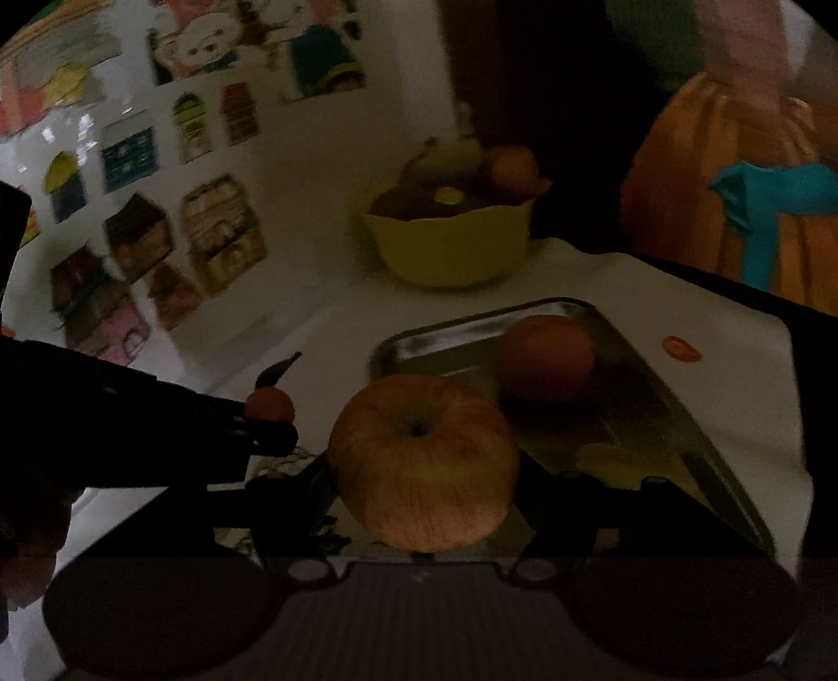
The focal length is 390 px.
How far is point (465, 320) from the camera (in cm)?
34.5
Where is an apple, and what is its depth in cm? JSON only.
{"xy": [423, 464], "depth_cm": 10.2}
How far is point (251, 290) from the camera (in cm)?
35.4
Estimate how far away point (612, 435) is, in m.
0.237
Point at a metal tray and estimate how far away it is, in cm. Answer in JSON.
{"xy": [681, 419], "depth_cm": 21.5}
